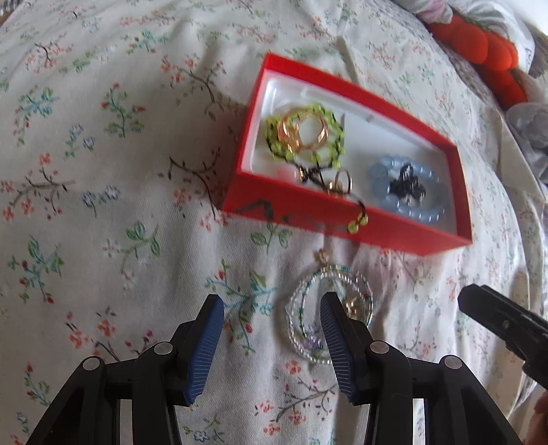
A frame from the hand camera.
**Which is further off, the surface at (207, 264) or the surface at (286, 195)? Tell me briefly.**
the surface at (207, 264)

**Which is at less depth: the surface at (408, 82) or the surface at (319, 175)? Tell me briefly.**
I'd say the surface at (319, 175).

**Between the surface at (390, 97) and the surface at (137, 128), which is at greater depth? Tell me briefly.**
The farther one is the surface at (390, 97).

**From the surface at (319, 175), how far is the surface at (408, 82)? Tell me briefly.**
approx 0.332 m

